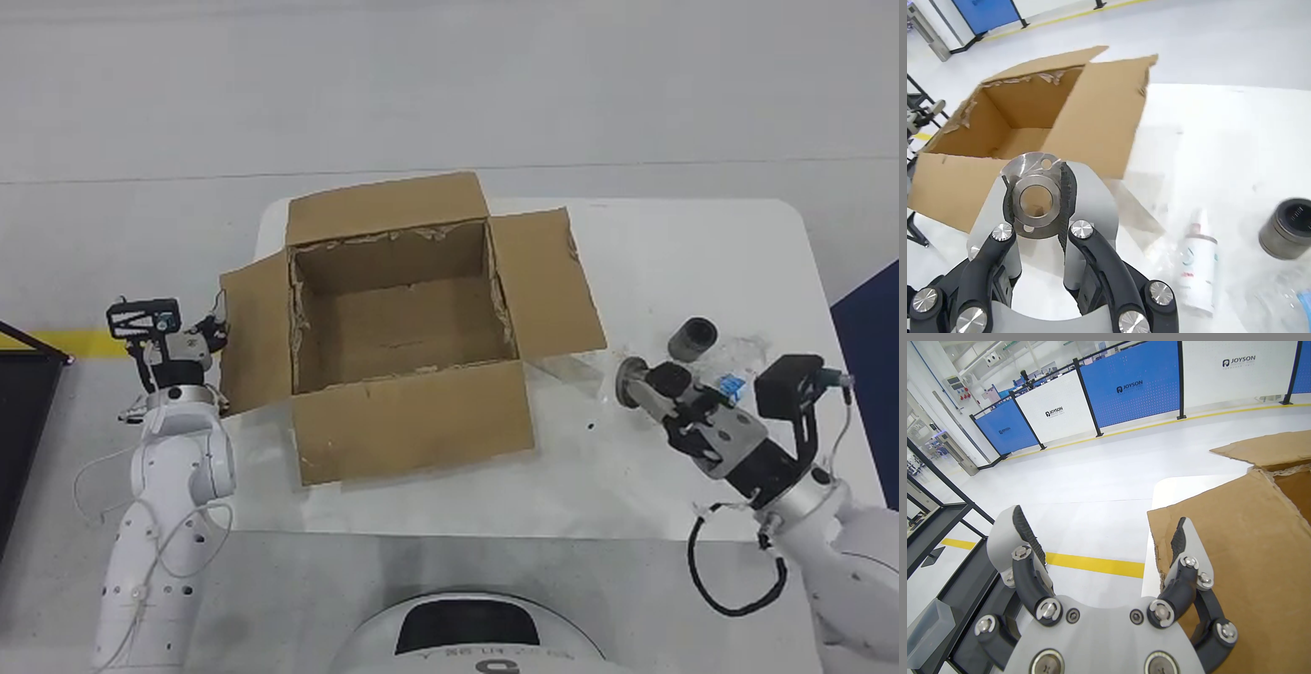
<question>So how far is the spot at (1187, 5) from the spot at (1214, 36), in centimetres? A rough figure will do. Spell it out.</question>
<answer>Sixty-eight centimetres</answer>
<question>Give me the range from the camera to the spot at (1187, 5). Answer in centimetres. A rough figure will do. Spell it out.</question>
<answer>Two hundred twenty-two centimetres</answer>
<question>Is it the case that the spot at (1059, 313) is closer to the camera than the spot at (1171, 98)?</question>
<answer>Yes</answer>
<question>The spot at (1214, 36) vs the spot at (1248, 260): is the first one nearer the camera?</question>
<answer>No</answer>
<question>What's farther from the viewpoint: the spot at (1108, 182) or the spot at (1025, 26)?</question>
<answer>The spot at (1025, 26)</answer>
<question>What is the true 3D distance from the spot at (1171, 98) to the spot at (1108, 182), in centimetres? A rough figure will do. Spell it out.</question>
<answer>Twenty-six centimetres</answer>
